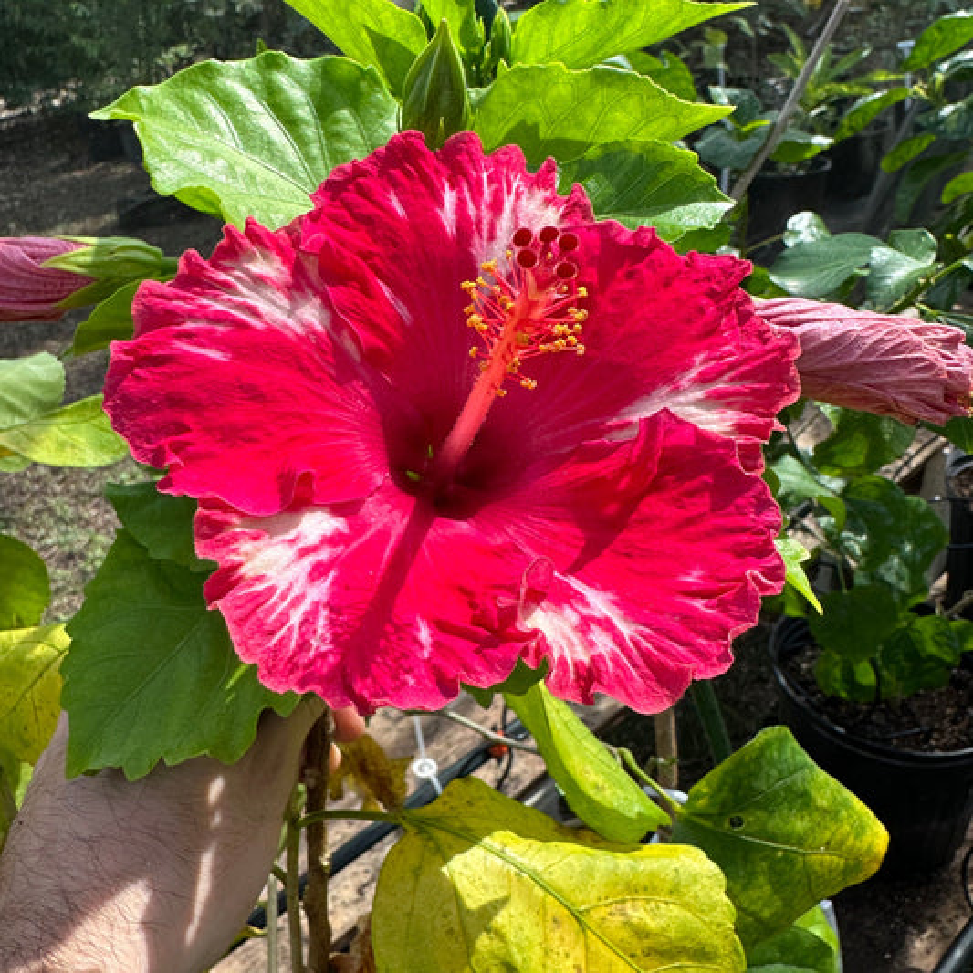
What's the depth to the flower center near (515,327)?
Answer: From the viewpoint of this photo, the flower center near (515,327) is 436 mm away.
What distance separates the green leaf near (256,128) from the camera?
Answer: The green leaf near (256,128) sits 474 mm from the camera.
What's the as-the-crow-flies distance from the green leaf near (256,128) to the flower center near (515,327)?
Answer: The flower center near (515,327) lies at a distance from the green leaf near (256,128) of about 104 mm.
